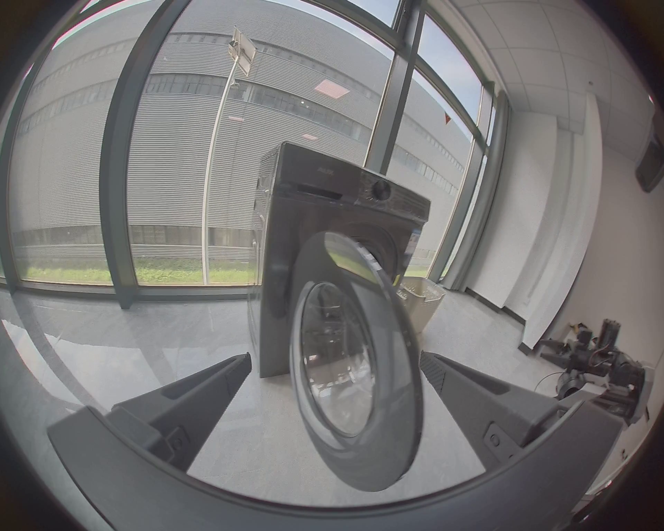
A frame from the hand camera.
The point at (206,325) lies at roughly 31.6 in from the camera.
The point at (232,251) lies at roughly 39.4 in from the camera.
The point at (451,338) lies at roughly 47.6 in from the camera.
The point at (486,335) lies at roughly 52.2 in from the camera.
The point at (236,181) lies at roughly 33.1 in from the camera.
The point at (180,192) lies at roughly 28.5 in from the camera.
